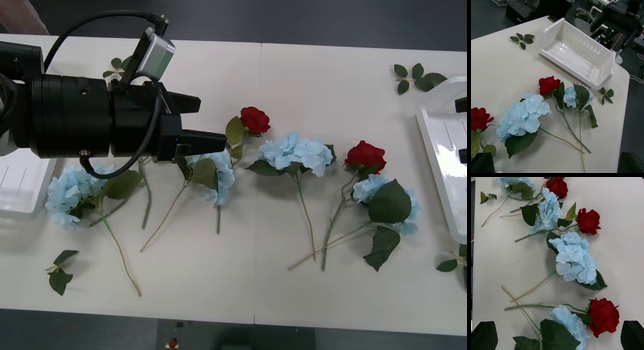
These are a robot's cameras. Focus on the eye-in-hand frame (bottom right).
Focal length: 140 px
What is the range offset of pixel (x=595, y=234) behind pixel (x=537, y=315)? Measure in metres. Use a full sentence.
The extra depth of pixel (x=595, y=234) over pixel (x=537, y=315) is 0.070 meters.
For this image, determine the depth of the blue flower at (x=574, y=256). Measure in metres. Use a full sentence.
Along the camera's viewing axis, the blue flower at (x=574, y=256) is 0.349 meters out.
How far away does pixel (x=515, y=191) sit from the point where this was shot? Measure in metres. Use a full sentence.
From the viewpoint of this photo, pixel (x=515, y=191) is 0.619 meters away.
Going by depth from the camera, is pixel (x=584, y=234) the nearer one relative to pixel (x=522, y=308)? Write 1 for yes and 0 for no.
0
The blue flower at (x=574, y=256) and pixel (x=599, y=248): distance? Measure in metres. Use a full sentence.
The Euclidean distance from the blue flower at (x=574, y=256) to pixel (x=599, y=248) measures 0.136 meters.
